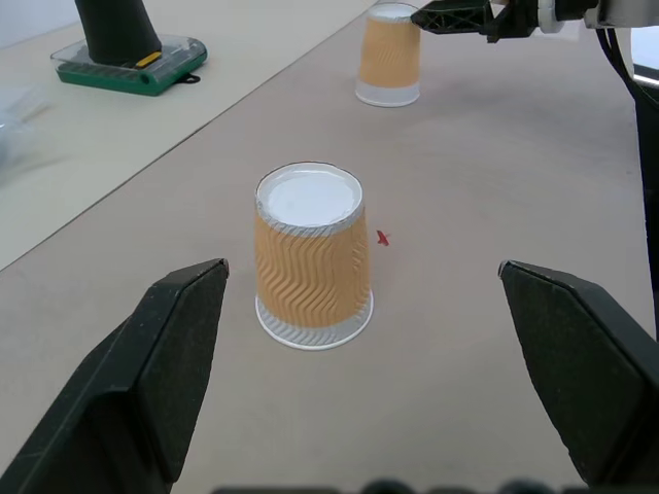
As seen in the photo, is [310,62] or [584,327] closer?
[584,327]

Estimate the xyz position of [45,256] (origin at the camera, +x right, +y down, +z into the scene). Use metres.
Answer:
(-0.193, 0.005, 0.276)

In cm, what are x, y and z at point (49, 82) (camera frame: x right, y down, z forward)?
(-32.3, -19.4, 46.7)

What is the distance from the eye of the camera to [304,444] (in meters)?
0.19

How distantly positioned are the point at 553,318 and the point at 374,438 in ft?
0.44

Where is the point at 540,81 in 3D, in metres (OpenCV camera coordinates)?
(0.240, -0.192, 0.461)

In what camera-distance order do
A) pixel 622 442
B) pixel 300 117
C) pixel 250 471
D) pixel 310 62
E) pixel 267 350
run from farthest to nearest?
pixel 310 62 > pixel 300 117 > pixel 267 350 > pixel 250 471 > pixel 622 442

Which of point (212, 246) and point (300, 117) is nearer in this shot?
point (212, 246)

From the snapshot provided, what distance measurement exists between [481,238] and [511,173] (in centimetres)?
9.0

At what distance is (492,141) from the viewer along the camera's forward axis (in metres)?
0.37

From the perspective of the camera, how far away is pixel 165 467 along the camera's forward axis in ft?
0.22

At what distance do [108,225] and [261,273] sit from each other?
0.521 feet

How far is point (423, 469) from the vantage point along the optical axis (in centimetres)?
18.0

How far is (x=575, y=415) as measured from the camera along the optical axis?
7.3 centimetres

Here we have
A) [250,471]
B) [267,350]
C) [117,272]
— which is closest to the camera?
[250,471]

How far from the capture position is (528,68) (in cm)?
48.6

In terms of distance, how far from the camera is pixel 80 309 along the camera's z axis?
0.24 meters

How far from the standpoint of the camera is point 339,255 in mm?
195

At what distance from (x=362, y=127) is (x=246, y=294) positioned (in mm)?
218

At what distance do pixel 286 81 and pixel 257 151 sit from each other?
0.487 ft

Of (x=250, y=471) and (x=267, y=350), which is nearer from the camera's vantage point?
(x=250, y=471)

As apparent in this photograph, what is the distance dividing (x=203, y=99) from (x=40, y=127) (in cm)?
15.8

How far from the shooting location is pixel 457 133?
1.253ft
